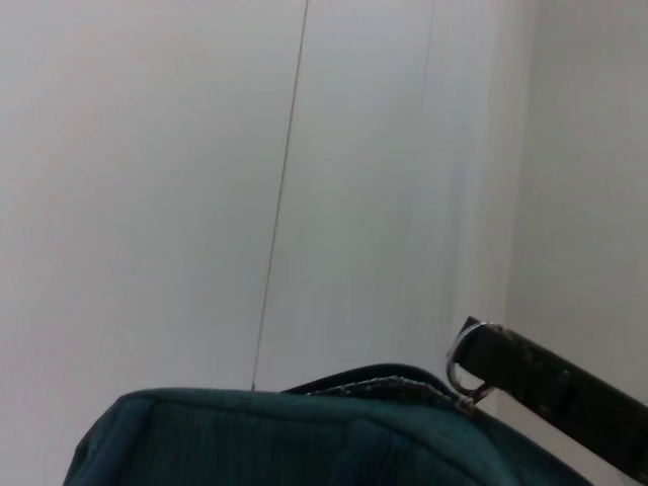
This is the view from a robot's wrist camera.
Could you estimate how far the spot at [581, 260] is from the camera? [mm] It's roughly 1588 millimeters from the lens.
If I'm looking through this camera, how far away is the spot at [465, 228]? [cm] Looks like 126.4 centimeters.
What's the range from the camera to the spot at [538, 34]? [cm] The depth is 173.3 centimeters.
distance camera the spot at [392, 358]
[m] Approximately 0.979 meters.
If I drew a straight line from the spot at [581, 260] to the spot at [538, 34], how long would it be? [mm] Straight line: 645 millimeters.
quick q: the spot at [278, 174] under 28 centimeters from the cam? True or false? False.
